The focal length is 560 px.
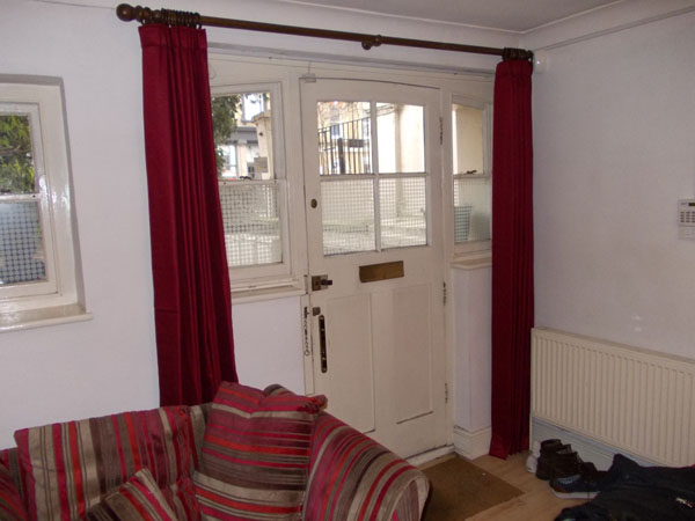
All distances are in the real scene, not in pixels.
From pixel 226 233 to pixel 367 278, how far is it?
2.56 feet

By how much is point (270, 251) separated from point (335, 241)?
0.35m

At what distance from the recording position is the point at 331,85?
2717 millimetres

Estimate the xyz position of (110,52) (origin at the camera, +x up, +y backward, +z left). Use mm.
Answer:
(791, -2133, 902)

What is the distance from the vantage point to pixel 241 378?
2.57 metres

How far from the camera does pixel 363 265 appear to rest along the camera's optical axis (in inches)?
114

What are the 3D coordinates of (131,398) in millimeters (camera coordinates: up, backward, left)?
(-566, -2293, 884)

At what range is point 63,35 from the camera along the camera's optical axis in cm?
204

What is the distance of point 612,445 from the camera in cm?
282

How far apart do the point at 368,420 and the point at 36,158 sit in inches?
78.7

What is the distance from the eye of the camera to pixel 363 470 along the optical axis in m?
1.65

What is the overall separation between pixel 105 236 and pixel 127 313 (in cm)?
32

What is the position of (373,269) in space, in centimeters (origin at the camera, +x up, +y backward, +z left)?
(-5, -293, -14)

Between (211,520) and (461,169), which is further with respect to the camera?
(461,169)

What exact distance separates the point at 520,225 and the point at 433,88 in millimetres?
892

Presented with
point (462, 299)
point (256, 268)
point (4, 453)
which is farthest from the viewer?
point (462, 299)

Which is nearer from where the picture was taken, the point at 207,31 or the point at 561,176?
the point at 207,31

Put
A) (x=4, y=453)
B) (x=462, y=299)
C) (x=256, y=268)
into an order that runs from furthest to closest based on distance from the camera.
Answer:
(x=462, y=299)
(x=256, y=268)
(x=4, y=453)

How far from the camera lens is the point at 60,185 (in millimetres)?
2178

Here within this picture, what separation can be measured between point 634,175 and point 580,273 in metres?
0.59

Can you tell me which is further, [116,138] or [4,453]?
[116,138]

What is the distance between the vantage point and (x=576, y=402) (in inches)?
117

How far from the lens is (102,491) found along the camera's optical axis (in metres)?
1.74
